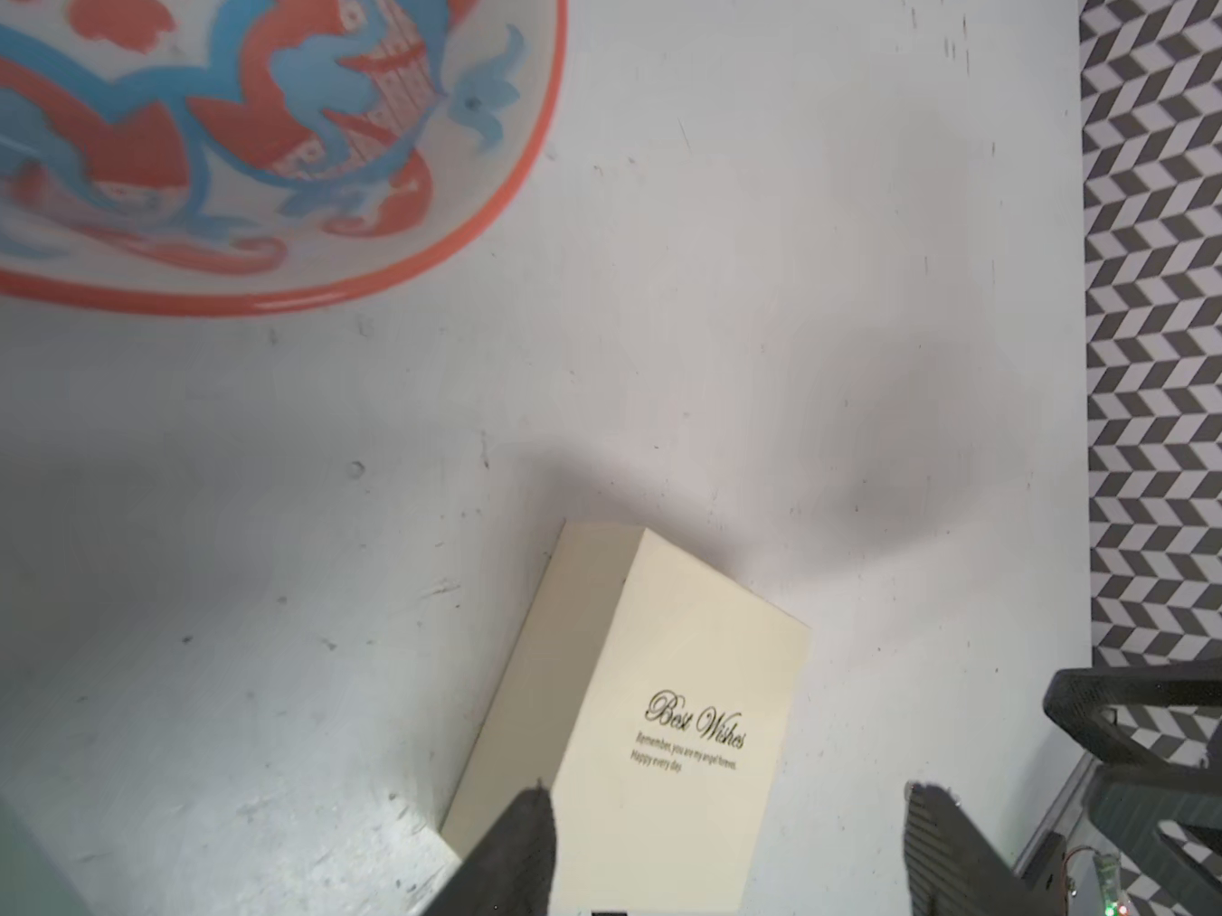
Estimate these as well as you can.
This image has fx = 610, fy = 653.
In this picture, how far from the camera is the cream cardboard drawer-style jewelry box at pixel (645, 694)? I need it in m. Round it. About 0.15 meters from the camera.
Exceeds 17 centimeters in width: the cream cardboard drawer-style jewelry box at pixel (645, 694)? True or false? false
